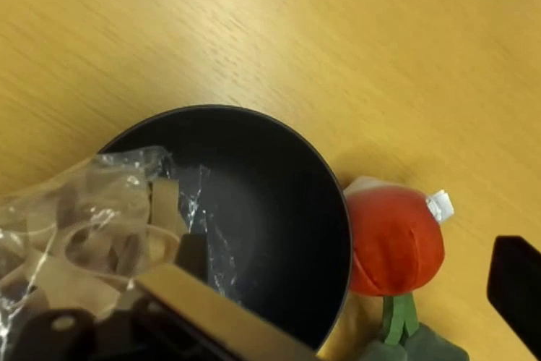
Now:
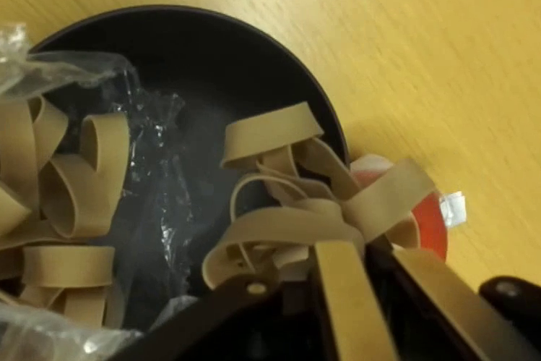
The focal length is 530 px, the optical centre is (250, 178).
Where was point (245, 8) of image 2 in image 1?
[230, 86]
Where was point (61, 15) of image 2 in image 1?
[90, 127]
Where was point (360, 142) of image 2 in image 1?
[349, 169]
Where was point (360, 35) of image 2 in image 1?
[327, 83]
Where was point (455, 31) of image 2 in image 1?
[404, 61]
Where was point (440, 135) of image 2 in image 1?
[416, 147]
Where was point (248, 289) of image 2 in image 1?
on the gripper
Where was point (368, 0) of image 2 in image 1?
[327, 55]
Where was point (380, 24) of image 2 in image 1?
[341, 71]
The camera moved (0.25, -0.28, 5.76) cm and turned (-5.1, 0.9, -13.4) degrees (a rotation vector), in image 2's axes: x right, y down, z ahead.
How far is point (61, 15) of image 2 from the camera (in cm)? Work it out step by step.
In image 1: (90, 127)
Lens distortion: small
With the camera's turn undone = (90, 127) rotated by (5.1, -0.9, 13.4) degrees = (100, 41)
Disparity in x = 100 - 61 = 39 px
Pixels from centre = 100 - 250 = -150 px
Depth = (focal length * move right - pixels from centre * move ahead) / disparity = (530 * 0.25 - (-150) * 5.76) / 39 = (132.5 - (-864)) / 39 = 996.5 / 39 = 25.6 cm
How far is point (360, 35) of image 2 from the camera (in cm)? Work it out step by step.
In image 1: (327, 83)
Lens distortion: small
With the camera's turn undone = (327, 83) rotated by (5.1, -0.9, 13.4) degrees = (346, 54)
Disparity in y = 54 - 35 = 19 px
Pixels from centre = 54 - 178 = -124 px
Depth = (focal length * move down - pixels from centre * move ahead) / disparity = (530 * (-0.28) - (-124) * 5.76) / 19 = (-148.4 - (-714.24)) / 19 = 565.84 / 19 = 29.8 cm
